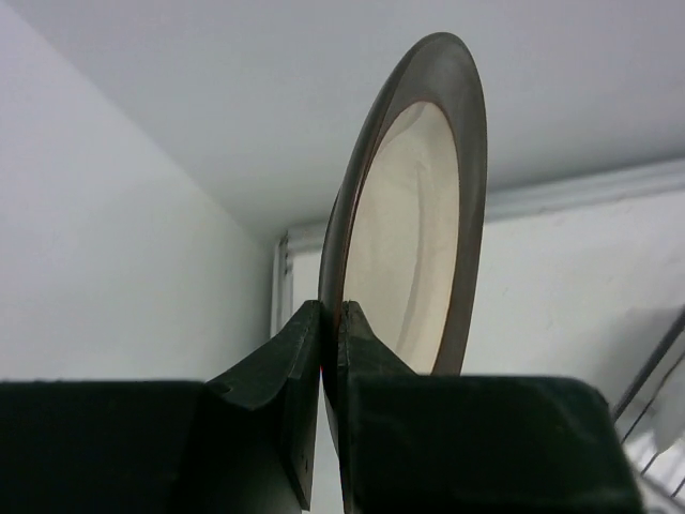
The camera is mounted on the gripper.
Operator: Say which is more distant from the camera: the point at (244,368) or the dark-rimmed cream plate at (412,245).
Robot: The dark-rimmed cream plate at (412,245)
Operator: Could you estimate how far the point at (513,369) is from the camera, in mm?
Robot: 543 millimetres
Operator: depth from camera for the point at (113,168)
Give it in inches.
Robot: 19.4 inches
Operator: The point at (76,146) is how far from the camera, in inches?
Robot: 17.5 inches
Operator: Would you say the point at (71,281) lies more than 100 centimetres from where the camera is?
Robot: No
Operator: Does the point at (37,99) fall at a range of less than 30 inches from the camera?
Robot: Yes
